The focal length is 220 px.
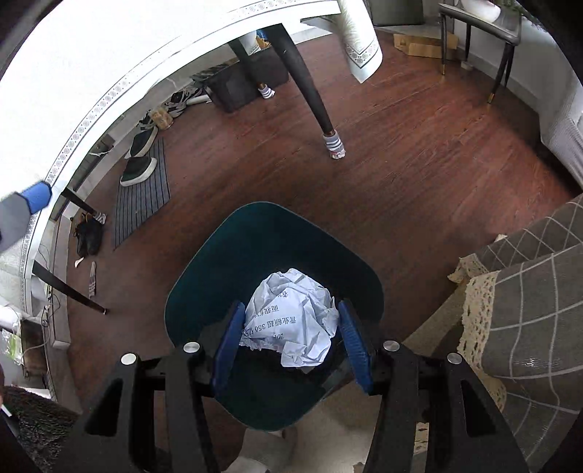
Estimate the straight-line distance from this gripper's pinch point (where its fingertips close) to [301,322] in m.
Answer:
0.022

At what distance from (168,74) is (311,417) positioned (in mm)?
675

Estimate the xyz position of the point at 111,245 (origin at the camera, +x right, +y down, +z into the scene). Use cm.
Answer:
(-82.6, 0.1, 78.6)

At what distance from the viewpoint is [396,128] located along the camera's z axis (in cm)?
62.0

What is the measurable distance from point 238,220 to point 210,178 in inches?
21.32

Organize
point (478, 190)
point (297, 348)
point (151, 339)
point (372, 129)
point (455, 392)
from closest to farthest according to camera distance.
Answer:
point (455, 392), point (297, 348), point (478, 190), point (151, 339), point (372, 129)

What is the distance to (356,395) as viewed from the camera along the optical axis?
0.387 m

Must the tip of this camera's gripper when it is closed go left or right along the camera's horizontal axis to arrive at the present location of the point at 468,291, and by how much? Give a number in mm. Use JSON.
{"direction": "right", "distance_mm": 164}

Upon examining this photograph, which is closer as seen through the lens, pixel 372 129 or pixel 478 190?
pixel 478 190

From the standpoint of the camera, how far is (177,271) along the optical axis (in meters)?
0.625

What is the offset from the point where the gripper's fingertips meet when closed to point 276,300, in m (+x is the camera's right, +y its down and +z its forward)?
(-0.008, -0.008, -0.016)

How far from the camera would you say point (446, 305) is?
1.312 feet

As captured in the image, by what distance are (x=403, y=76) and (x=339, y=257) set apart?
106.4cm

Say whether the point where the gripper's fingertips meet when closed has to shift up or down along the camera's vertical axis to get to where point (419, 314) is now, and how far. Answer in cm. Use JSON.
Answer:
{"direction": "down", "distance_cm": 11.6}

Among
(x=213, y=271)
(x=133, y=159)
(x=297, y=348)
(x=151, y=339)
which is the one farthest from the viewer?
(x=133, y=159)

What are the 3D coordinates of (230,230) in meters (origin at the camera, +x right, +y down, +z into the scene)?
(-0.080, -0.019, 0.287)

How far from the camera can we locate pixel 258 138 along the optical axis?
2.473 ft

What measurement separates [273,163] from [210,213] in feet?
0.840

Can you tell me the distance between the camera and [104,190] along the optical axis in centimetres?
101.8

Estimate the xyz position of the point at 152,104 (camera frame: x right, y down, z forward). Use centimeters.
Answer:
(-89.4, -90.8, 102.0)

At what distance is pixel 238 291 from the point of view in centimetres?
37.7

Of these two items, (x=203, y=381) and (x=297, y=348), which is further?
(x=297, y=348)

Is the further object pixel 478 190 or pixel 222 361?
pixel 478 190

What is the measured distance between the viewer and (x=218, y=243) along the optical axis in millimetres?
286

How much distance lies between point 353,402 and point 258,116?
3.336 feet

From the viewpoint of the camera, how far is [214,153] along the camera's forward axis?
787 millimetres

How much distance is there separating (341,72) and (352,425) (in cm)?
134.1
